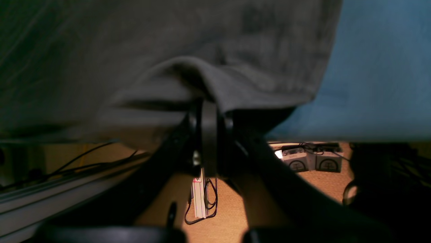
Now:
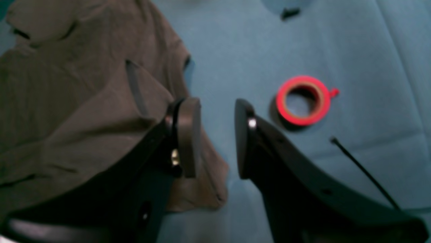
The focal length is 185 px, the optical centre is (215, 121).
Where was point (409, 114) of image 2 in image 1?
out of view
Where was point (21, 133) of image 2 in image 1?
out of view
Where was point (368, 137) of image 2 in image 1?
out of view
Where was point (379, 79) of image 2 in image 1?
out of view
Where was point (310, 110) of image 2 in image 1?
out of view
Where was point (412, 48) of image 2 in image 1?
out of view
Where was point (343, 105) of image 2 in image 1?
out of view
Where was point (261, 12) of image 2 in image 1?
out of view
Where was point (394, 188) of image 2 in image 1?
out of view
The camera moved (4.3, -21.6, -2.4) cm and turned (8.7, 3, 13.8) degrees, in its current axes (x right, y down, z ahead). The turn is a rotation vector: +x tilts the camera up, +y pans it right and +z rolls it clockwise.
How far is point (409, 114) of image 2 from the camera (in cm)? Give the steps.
Match in image 1: out of view, so can't triangulate
Depth ≈ 16.7 cm
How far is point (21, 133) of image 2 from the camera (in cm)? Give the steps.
Match in image 1: out of view, so can't triangulate
Depth ≈ 27.9 cm
